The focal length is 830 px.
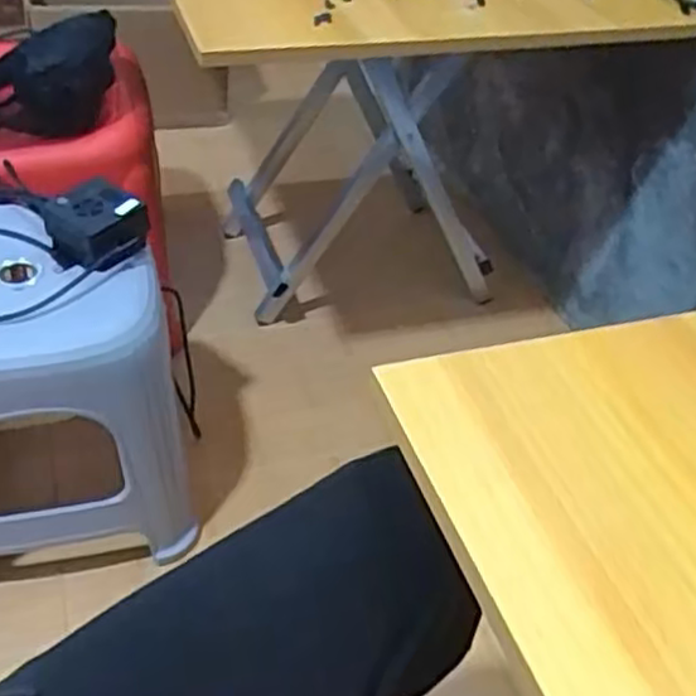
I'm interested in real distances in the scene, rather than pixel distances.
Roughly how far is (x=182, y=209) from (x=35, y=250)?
1.999 ft

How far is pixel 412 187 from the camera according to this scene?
1.492 meters

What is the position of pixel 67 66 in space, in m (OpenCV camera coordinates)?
(-0.325, -0.327, 0.931)

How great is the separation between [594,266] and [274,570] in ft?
3.086

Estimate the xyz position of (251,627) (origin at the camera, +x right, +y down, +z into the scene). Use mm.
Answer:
(-51, 144, 438)

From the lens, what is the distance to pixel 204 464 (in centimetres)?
102.5

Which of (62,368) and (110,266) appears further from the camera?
(110,266)

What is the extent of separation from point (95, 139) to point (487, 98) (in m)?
0.758

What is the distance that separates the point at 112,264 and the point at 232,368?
1.203 ft

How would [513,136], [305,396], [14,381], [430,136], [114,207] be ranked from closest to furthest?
1. [14,381]
2. [114,207]
3. [305,396]
4. [513,136]
5. [430,136]

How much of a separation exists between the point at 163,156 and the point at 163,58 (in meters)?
0.203

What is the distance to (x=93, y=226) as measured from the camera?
784 mm

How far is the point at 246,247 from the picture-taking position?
1376mm

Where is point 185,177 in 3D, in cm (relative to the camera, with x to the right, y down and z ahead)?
(-30.8, -32.4, 154.6)

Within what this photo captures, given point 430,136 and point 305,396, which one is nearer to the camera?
point 305,396

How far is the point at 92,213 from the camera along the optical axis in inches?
30.85

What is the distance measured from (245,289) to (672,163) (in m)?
0.626

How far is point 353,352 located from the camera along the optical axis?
3.826 feet

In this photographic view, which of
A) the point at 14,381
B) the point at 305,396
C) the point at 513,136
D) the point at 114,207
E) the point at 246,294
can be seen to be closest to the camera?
the point at 14,381

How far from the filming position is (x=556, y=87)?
1.308 m

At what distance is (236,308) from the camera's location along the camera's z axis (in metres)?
1.237

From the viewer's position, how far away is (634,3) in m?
0.952
